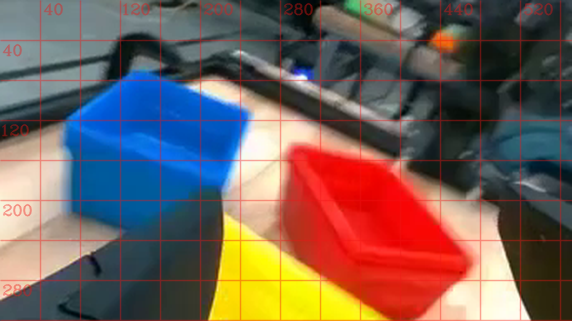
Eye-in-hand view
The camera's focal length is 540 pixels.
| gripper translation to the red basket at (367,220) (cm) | right 4.1, down 21.3 and forward 35.5 |
